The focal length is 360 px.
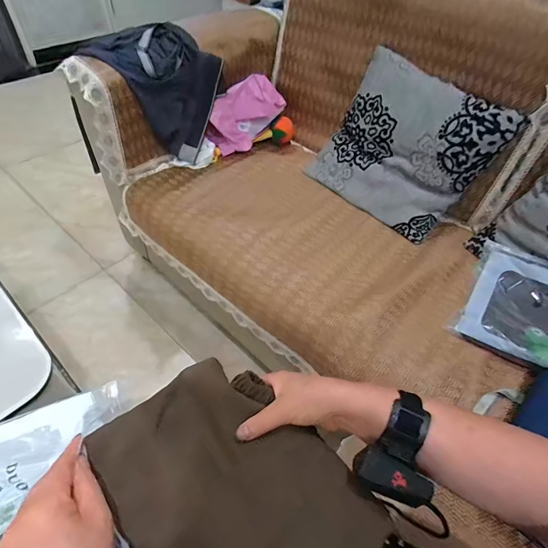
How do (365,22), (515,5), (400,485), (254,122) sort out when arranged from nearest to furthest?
(400,485)
(515,5)
(365,22)
(254,122)

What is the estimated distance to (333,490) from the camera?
34.7 centimetres

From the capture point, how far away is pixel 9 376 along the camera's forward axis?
621mm

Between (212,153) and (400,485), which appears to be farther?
(212,153)

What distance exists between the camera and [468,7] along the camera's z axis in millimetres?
731

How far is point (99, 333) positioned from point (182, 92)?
725 mm

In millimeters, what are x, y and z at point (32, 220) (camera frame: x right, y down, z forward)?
(-932, -205, 1378)

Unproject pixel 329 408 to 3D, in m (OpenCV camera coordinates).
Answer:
(0.056, 0.137, 0.364)

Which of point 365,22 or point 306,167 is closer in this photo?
point 365,22

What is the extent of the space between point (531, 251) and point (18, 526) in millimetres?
912

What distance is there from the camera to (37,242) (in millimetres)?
1367

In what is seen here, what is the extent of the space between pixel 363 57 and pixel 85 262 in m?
1.068

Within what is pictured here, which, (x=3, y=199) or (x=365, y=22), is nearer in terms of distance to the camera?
(x=365, y=22)

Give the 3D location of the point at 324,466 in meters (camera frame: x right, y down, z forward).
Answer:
(0.051, 0.192, 0.358)

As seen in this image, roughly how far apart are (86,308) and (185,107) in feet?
2.251

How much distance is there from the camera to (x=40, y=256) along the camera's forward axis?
53.30 inches

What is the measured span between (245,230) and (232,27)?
0.646 meters

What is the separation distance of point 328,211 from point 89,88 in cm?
58.4

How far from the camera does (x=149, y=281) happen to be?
4.140 feet

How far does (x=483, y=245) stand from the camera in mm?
823

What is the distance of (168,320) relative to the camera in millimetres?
1199

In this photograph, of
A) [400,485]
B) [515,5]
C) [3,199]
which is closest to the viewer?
[400,485]

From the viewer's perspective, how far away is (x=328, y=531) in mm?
334
